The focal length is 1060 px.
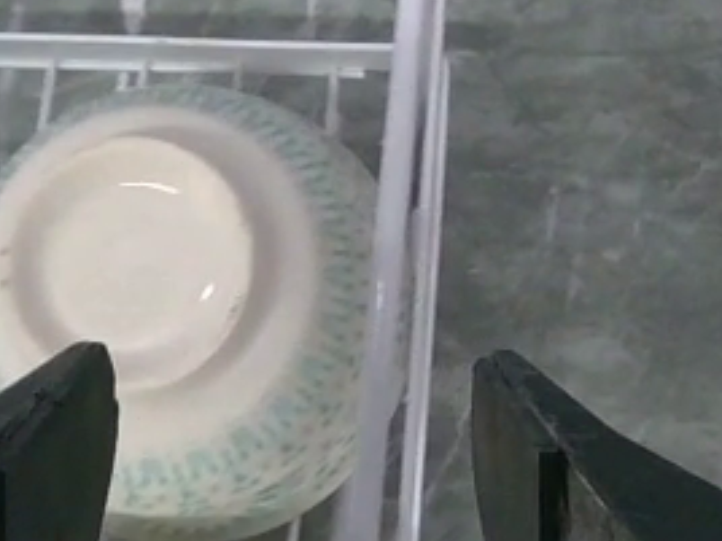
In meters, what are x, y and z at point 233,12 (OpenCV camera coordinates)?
(-0.041, -0.084, 0.339)

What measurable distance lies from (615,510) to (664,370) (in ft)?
0.750

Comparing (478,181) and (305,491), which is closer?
(305,491)

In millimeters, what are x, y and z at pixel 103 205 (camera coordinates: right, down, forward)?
(-54, -14, 219)

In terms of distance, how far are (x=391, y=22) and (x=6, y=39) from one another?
0.123 meters

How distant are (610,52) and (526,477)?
9.54 inches

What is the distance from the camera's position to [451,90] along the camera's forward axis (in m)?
0.329

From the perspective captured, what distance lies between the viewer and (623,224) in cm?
31.6

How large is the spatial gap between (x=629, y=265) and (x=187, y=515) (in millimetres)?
155

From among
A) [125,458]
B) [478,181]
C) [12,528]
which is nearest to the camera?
[12,528]

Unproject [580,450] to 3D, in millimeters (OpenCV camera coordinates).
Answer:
(21, 17, 102)

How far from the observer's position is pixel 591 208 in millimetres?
317

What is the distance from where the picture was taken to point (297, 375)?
0.226 meters

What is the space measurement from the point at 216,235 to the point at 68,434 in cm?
9.3

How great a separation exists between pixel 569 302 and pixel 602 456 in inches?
8.41

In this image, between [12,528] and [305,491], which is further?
[305,491]

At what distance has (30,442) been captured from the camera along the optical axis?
109 millimetres

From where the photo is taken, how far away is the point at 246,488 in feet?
0.732

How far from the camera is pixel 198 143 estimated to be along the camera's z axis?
225mm

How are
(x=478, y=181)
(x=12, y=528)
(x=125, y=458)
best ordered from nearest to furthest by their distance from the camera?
1. (x=12, y=528)
2. (x=125, y=458)
3. (x=478, y=181)

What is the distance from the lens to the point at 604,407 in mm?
305

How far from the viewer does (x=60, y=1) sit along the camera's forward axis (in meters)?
0.344
